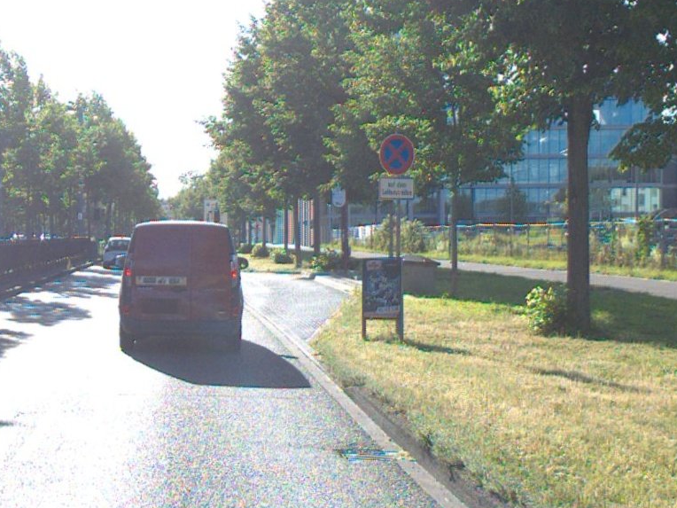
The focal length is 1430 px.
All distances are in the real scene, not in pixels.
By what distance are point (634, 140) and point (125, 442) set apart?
8681 millimetres

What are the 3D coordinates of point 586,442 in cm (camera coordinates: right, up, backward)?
(168, -123, -1002)

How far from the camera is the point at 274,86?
52.3 m

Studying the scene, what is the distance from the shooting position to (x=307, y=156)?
174 ft

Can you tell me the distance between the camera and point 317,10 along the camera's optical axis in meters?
52.8

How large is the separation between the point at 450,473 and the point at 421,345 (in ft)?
31.0

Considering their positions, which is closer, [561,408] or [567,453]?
[567,453]

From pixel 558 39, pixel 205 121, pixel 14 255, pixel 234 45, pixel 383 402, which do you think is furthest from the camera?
pixel 205 121

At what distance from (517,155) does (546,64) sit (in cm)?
1064

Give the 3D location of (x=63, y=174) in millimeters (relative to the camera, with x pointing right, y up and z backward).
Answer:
(-12456, 3448, -64051)

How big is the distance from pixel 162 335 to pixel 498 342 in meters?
4.84

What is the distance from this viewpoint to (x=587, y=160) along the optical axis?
2465 cm

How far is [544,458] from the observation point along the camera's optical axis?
9.17 metres

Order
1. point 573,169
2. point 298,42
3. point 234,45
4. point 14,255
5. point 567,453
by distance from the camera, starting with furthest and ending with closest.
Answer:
1. point 234,45
2. point 298,42
3. point 14,255
4. point 573,169
5. point 567,453

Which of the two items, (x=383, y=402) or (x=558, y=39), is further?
(x=558, y=39)

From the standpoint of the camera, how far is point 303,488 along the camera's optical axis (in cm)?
919

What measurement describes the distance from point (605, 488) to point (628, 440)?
193cm

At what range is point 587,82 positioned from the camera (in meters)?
23.2

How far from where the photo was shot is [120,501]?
867cm

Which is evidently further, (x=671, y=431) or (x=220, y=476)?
(x=671, y=431)

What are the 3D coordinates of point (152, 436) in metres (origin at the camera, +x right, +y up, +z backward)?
(-1.49, -1.40, -11.40)

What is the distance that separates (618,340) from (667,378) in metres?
6.16

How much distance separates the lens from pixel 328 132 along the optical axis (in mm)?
52476
